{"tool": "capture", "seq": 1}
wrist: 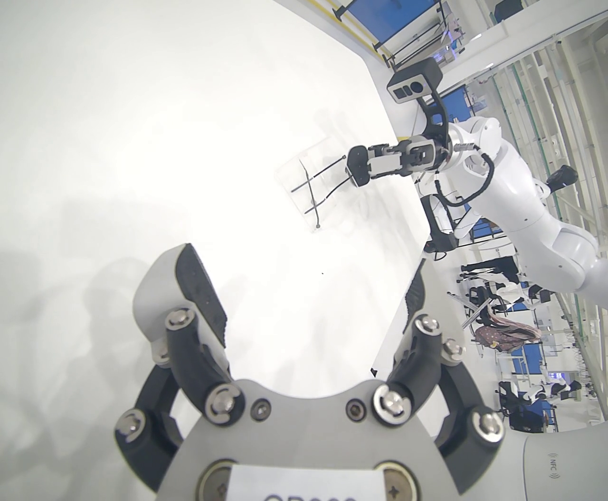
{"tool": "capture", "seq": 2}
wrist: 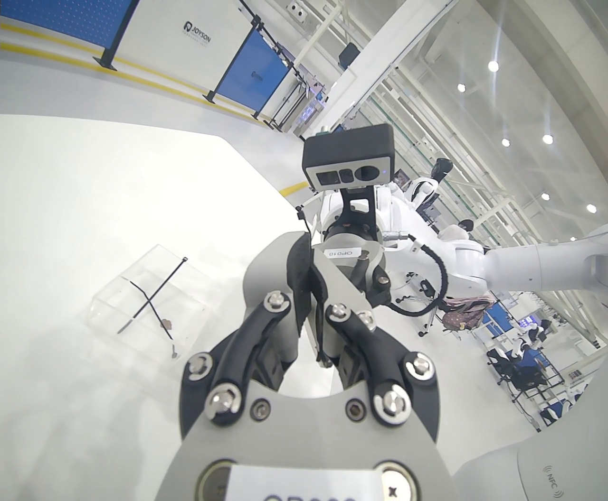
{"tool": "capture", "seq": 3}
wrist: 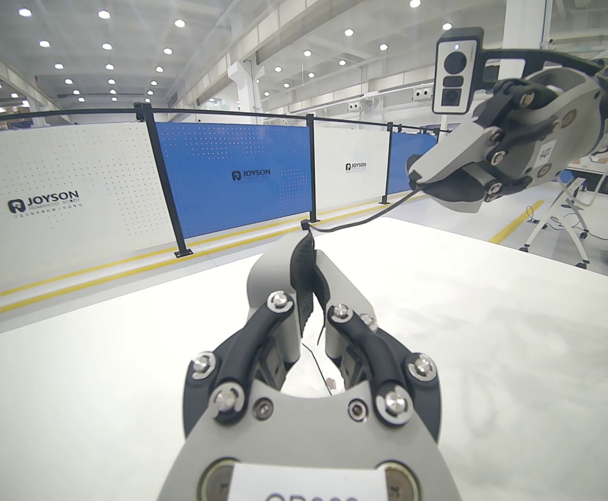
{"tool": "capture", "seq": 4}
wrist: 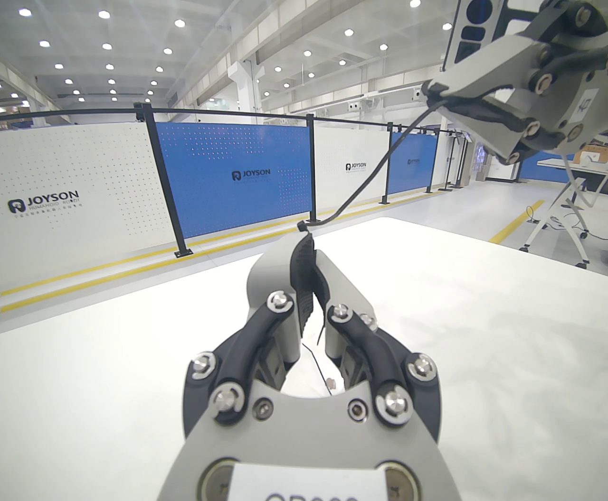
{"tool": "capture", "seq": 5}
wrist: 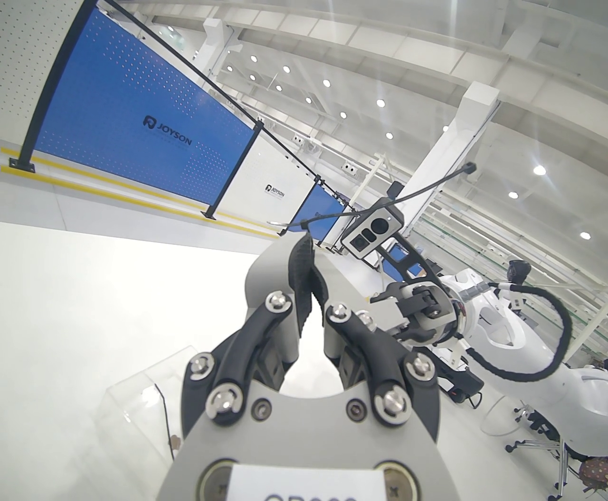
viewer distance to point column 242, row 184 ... 2.576 meters
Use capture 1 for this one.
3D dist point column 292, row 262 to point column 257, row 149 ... 0.132 meters
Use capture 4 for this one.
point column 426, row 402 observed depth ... 0.063 meters
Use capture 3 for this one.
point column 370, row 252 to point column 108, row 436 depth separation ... 0.336 meters
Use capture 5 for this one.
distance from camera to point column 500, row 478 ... 1.449 meters
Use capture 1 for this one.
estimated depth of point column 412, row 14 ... 2.836 meters
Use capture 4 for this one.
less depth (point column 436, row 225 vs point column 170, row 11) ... point column 436, row 225
